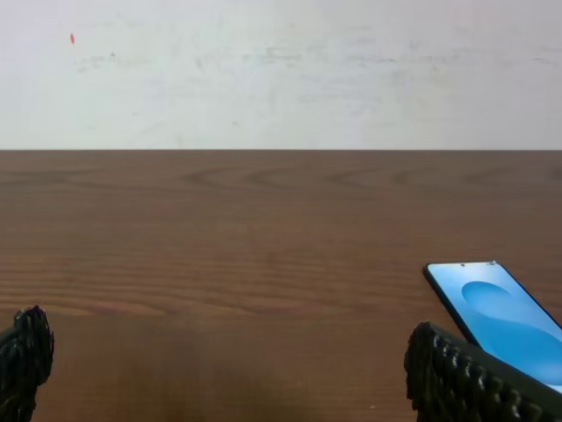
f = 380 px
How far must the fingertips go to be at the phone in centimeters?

roughly 31.5 centimetres

